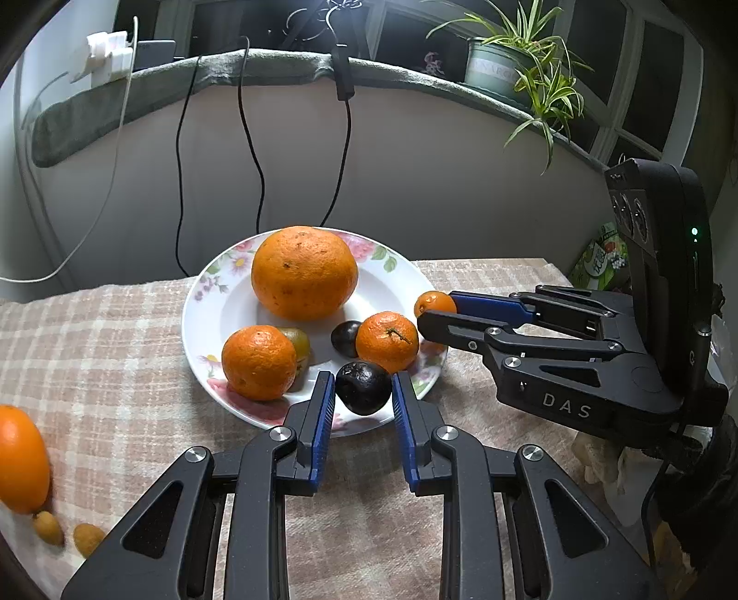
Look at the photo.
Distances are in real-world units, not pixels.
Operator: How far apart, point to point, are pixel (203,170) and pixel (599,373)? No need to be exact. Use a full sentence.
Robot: A string stretched from pixel (203,170) to pixel (599,373) would measure 39 cm.
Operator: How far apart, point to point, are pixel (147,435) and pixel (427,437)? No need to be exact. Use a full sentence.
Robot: A string stretched from pixel (147,435) to pixel (427,437) would measure 16 cm.
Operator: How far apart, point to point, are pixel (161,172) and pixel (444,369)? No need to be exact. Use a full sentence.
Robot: A string stretched from pixel (161,172) to pixel (444,369) would measure 37 cm.
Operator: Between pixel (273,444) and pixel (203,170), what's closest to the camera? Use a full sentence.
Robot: Between pixel (273,444) and pixel (203,170), the one more in the foreground is pixel (273,444).
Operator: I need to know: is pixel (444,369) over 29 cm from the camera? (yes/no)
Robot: no
